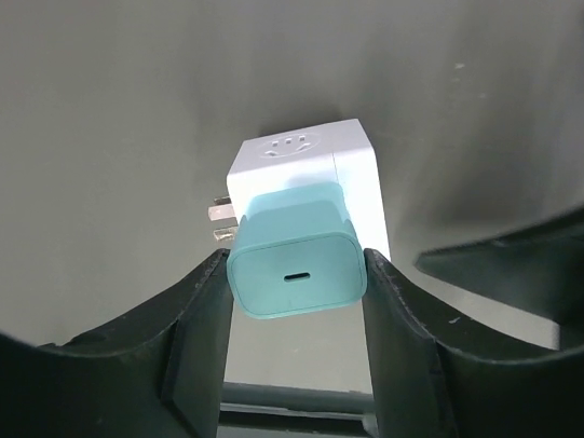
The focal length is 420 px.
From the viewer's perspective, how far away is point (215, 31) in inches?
8.09

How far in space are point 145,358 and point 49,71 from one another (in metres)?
0.20

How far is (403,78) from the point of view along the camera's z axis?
21.6 cm

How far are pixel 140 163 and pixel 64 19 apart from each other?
0.08 meters

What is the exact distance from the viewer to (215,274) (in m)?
0.12

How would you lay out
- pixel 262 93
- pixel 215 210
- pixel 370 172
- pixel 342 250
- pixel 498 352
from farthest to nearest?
pixel 262 93 > pixel 215 210 > pixel 370 172 > pixel 342 250 > pixel 498 352

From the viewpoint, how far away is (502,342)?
0.07 metres

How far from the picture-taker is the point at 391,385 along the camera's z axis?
9.9 centimetres

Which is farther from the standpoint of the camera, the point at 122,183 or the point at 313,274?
the point at 122,183

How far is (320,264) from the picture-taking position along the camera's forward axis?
0.13 meters

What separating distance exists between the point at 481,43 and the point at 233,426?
29.6cm

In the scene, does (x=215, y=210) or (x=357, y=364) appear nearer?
(x=215, y=210)

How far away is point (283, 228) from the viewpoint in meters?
0.14

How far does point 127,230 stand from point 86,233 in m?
0.02

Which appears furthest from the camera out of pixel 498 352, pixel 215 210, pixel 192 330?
pixel 215 210

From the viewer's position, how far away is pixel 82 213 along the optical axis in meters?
0.24

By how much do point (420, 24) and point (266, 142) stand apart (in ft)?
0.32

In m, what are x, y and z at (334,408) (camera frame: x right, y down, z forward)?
(0.031, 0.140, 0.316)

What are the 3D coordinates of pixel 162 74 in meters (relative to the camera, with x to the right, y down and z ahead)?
(-0.066, -0.074, 0.213)

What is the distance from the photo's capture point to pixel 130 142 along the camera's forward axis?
0.744 ft

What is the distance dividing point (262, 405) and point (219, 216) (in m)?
0.18

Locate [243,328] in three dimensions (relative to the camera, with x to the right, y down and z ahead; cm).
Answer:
(-3.2, 7.1, 27.8)

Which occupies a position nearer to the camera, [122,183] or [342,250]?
[342,250]
